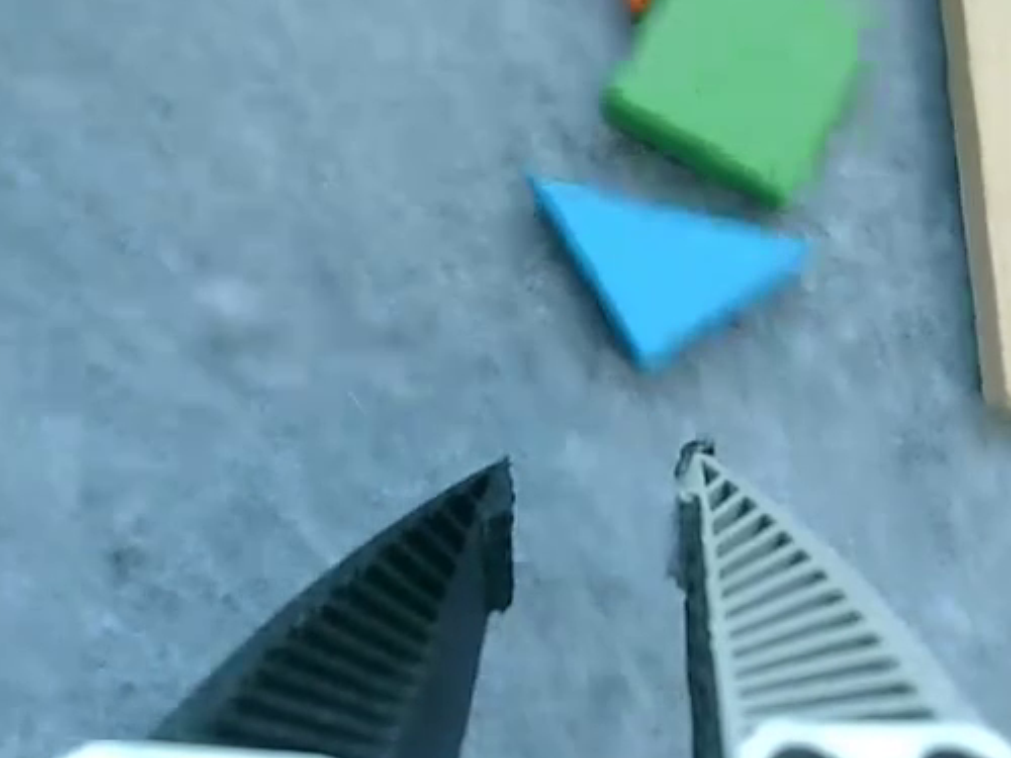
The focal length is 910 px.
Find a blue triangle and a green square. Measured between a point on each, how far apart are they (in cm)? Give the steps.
Blue triangle: pixel (666, 265), depth ≈ 14.4 cm
Green square: pixel (737, 65), depth ≈ 14.6 cm
Difference across the image ≈ 3.4 cm
Depth difference = 14.6 − 14.4 = 0.2 cm
Straight-line distance = √(difference across the image² + depth difference²) = √(3.4² + 0.2²) = 3.4 cm
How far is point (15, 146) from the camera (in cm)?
15.6
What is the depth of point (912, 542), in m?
0.147
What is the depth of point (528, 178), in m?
0.153
